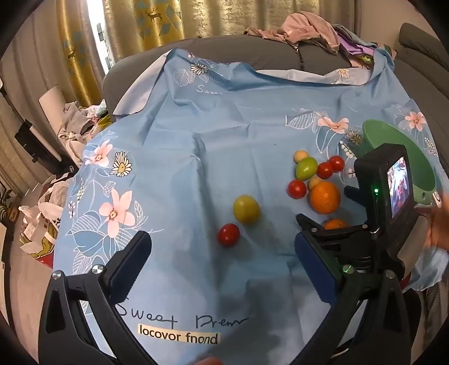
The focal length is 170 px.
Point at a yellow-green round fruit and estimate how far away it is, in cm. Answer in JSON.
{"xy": [246, 209], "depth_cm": 21.1}
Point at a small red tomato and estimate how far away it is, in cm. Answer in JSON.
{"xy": [229, 234], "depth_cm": 20.0}
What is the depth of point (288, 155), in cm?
30.5
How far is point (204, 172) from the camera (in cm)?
29.2
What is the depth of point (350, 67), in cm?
48.5
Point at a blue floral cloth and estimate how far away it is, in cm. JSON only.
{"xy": [213, 118], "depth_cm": 35.1}
